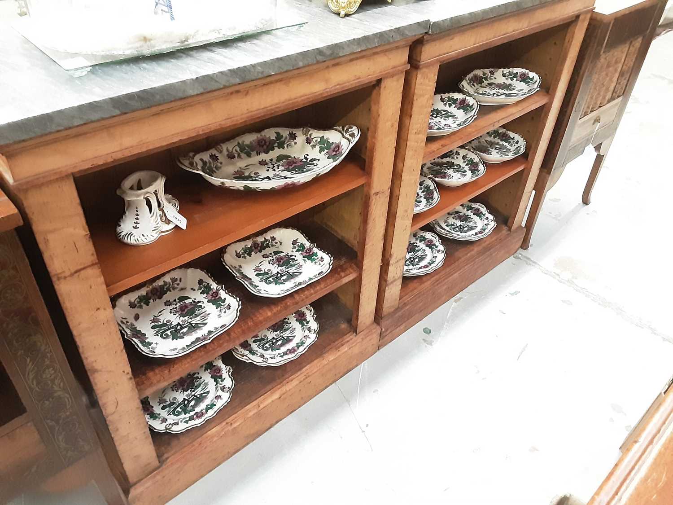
Say the depth of the shelf board at (210, 223). Measure in meters. Answer: 1.40
Say the depth of the small cream jug at (145, 208). Measure in meters. Answer: 1.34
Say the depth of the oval floral serving dish at (273, 157). Measure in meters. Answer: 1.62
